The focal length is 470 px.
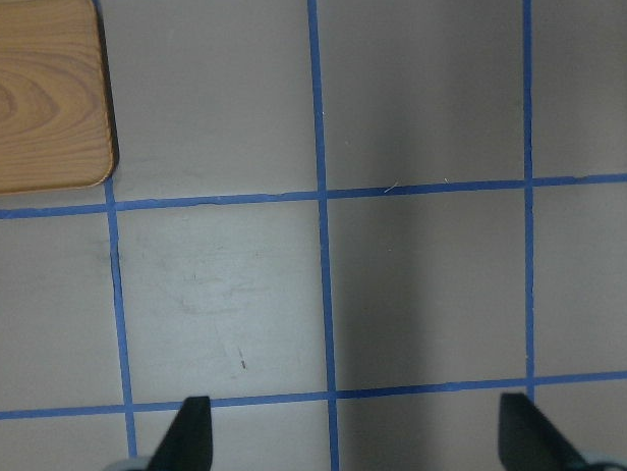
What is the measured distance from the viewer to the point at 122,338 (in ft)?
1.811

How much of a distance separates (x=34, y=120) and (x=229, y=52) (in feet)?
0.756

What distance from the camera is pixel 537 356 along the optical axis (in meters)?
0.565

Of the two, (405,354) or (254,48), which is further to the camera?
(405,354)

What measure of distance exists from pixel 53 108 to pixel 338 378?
17.63 inches

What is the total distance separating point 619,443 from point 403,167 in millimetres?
436

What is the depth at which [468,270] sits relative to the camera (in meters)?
0.554

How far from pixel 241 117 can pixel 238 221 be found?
11.8cm

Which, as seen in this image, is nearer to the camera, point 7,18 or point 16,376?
point 7,18

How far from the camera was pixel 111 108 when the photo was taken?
1.741 feet

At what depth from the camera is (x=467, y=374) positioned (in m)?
0.565

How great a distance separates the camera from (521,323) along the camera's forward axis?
0.561 meters

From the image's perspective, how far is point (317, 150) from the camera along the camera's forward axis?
538mm

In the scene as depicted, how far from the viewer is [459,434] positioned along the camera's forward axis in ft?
1.875

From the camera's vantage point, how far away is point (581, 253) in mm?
556

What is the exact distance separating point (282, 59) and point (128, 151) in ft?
0.662

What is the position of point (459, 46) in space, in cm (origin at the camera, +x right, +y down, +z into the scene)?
(16.6, -21.4, 53.1)

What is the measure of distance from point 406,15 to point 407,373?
41.4 cm

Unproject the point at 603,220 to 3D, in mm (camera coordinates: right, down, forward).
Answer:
(342, -17, 553)

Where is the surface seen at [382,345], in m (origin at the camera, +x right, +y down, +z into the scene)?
(0.082, 0.130, 0.560)
